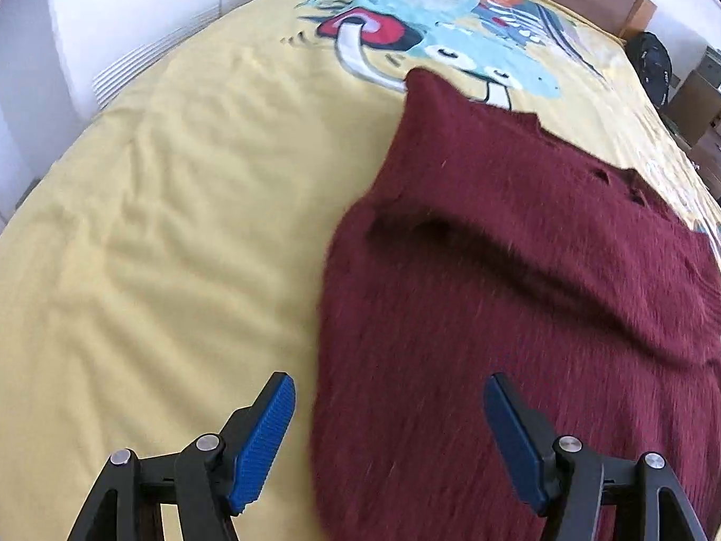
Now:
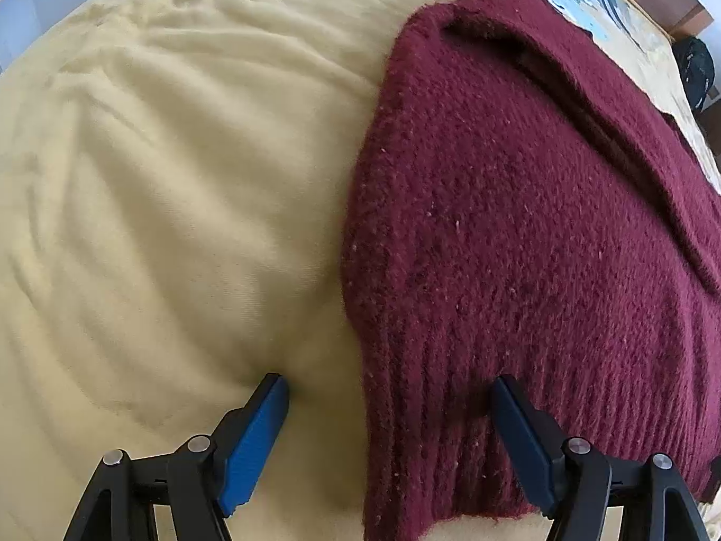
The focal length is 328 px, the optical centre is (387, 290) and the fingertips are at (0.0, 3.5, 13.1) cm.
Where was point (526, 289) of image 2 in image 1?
[458, 489]
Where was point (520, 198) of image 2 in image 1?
[446, 425]
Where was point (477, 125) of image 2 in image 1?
[403, 369]
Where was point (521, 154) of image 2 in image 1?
[448, 377]
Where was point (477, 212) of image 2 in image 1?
[407, 453]
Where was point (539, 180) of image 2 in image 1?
[465, 399]
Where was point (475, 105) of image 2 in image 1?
[401, 343]
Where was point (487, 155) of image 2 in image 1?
[414, 396]
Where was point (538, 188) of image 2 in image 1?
[463, 409]
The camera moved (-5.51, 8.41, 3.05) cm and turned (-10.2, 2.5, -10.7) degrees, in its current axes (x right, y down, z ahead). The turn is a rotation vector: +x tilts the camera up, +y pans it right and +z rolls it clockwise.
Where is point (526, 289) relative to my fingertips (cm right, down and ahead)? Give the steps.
Same point in image 1: (458, 489)
Lens distortion: too large to triangulate
Estimated depth ≈ 13.6 cm
Right of the camera ≈ 6.1 cm
Down from the camera ≈ 0.0 cm
Offset = (right, down, depth) - fingertips = (6.1, 0.0, 13.6) - (0.0, 3.5, 13.1) = (6.1, -3.5, 0.5) cm
Between the fingers? no
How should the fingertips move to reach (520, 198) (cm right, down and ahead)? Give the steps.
Same point in image 1: (446, 425)
Lens distortion: too large to triangulate
Estimated depth ≈ 14.1 cm
Right of the camera ≈ 6.3 cm
Down from the camera ≈ -4.3 cm
Offset = (right, down, depth) - fingertips = (6.3, -4.3, 14.1) - (0.0, 3.5, 13.1) = (6.3, -7.8, 1.0) cm
Between the fingers? no
